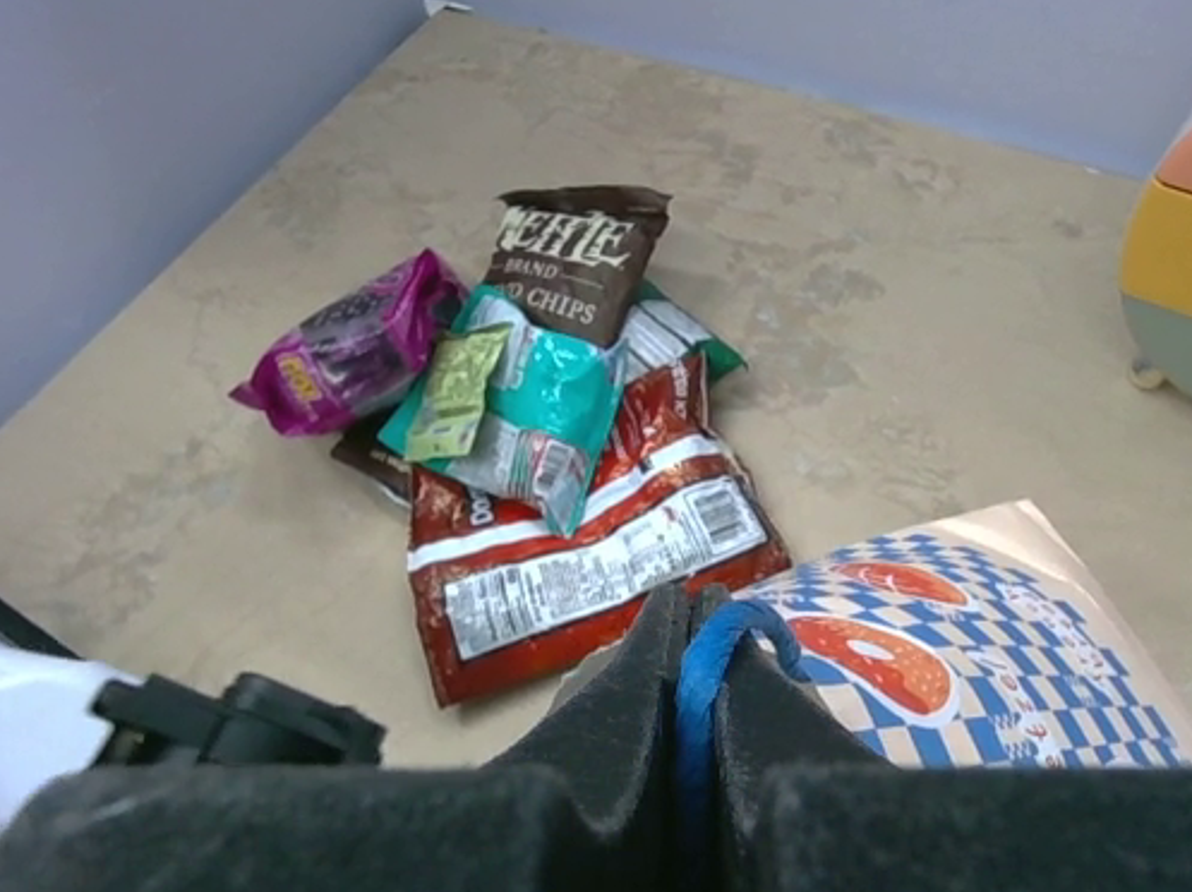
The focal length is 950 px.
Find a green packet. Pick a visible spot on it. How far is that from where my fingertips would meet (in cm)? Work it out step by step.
Where the fingertips would meet: at (689, 599), depth ≈ 15.0 cm
Green packet: at (555, 389), depth ≈ 59.8 cm
Ahead = object depth − fingertip depth = 59.8 − 15.0 = 44.8 cm
Right of the fingertips ≈ -8.9 cm
Down from the fingertips ≈ -8.5 cm
Straight-line distance = √(ahead² + right² + down²) = √(44.8² + (-8.9)² + (-8.5)²) = 46.5 cm
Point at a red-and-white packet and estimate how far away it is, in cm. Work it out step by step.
Location: (519, 600)
Opposite edges: (415, 600), (739, 467)
Span in pixels = √((739 − 415)² + (600 − 467)²) = 350 px
Physical span ≈ 22.0 cm
Depth = focal length × physical span ÷ span in pixels = 950 × 22.0 ÷ 350 = 59.7 cm
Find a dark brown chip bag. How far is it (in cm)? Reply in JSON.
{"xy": [576, 245], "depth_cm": 67.6}
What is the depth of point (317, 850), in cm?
3.2
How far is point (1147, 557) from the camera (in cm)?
56.9
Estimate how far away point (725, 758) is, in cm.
7.9
